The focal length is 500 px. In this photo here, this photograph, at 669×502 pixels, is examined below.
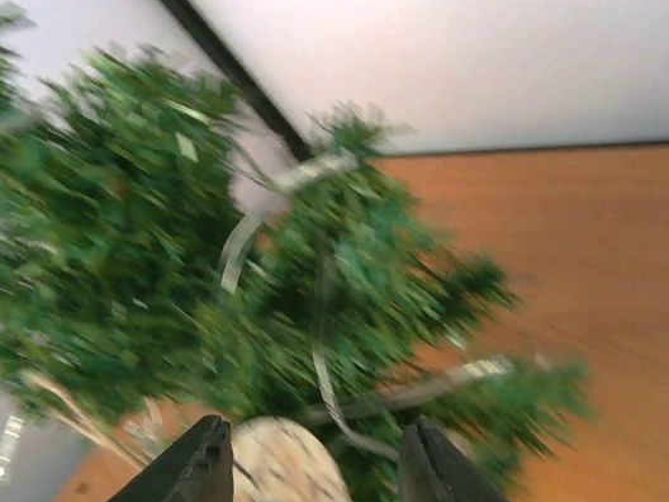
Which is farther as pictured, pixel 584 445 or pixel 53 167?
pixel 584 445

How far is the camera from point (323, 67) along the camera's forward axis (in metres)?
0.689

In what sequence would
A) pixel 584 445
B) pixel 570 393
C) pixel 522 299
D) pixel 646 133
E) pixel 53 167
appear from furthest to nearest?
pixel 646 133
pixel 522 299
pixel 584 445
pixel 570 393
pixel 53 167

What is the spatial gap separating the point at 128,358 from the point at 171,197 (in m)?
0.053

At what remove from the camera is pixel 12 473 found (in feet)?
2.211

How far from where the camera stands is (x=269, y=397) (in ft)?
0.532

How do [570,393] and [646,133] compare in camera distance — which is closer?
[570,393]

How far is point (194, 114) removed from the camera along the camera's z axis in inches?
5.87

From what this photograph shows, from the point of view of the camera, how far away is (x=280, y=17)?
0.651 metres

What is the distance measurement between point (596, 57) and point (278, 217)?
416 millimetres

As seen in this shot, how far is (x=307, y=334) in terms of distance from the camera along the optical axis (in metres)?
0.160

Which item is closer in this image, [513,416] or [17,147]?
[17,147]

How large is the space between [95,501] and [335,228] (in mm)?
618

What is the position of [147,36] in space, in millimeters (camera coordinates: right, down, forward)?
(-278, -318, 731)

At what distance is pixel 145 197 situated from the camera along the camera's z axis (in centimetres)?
14.6

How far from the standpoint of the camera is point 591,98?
0.494 m

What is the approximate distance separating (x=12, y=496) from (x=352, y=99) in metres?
0.751

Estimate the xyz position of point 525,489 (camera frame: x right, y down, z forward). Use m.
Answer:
(0.129, 0.162, 0.333)

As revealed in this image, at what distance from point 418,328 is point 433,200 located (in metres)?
0.449

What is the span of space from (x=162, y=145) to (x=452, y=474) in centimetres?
11.8

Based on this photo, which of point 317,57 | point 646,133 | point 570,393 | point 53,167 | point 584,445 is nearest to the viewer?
point 53,167

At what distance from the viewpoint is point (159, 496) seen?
0.197ft

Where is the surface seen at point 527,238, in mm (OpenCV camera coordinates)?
(182, -11, 476)
